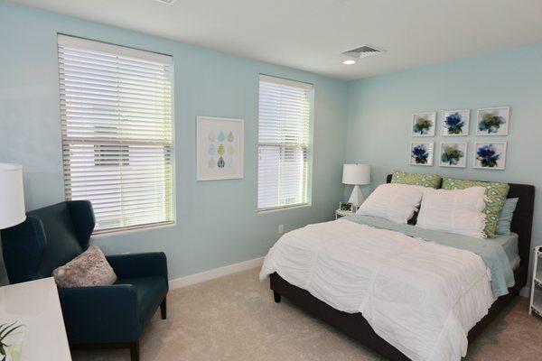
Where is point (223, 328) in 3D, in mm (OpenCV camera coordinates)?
(-391, 1227, 2477)

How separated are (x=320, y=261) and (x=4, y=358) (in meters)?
1.92

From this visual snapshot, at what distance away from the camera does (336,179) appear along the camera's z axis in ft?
15.1

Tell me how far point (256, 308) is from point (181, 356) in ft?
2.73

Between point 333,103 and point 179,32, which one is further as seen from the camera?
point 333,103

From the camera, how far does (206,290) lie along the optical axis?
3.13 m

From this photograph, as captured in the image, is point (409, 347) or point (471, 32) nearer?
point (409, 347)

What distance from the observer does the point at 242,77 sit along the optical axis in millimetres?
3432

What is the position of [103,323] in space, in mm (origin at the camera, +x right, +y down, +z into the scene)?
(-1065, 910, 1906)

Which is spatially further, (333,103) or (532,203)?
(333,103)

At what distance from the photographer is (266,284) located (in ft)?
10.8

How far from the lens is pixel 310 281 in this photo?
2461mm

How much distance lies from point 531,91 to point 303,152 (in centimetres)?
251

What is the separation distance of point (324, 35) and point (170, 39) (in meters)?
1.47

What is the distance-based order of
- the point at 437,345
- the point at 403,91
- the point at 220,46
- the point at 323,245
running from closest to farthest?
the point at 437,345 → the point at 323,245 → the point at 220,46 → the point at 403,91

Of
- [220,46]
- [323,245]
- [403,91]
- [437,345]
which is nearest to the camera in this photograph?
[437,345]

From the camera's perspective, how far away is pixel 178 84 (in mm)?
2984

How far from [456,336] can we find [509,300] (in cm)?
161

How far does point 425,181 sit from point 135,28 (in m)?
3.35

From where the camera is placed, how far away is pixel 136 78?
2.81 m

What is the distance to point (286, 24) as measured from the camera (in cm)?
253

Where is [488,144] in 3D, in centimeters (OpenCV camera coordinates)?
(231, -38, 319)

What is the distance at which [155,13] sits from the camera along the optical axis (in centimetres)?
234
